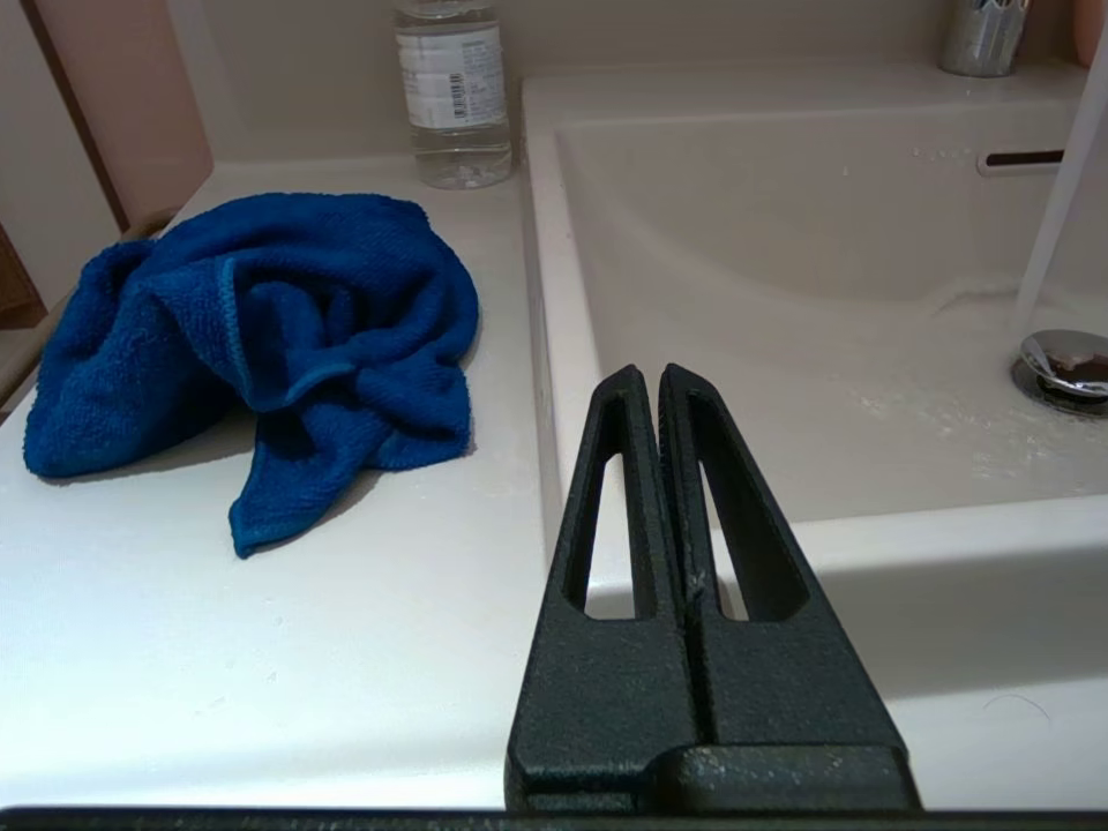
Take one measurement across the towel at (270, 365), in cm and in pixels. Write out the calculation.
Real span ≈ 17.6 cm
Edges: (24, 461), (475, 287)
Apparent span = √((475 − 24)² + (461 − 287)²) = 483 px
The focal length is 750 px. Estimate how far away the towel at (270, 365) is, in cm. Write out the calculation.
Depth = focal length × real span / apparent span = 750 × 17.6 / 483 = 27.3 cm
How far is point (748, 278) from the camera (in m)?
0.466
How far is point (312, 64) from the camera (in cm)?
48.1
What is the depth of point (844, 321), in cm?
47.1
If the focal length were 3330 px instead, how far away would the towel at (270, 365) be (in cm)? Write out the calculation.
Depth = focal length × real span / apparent span = 3330 × 17.6 / 483 = 121.3 cm
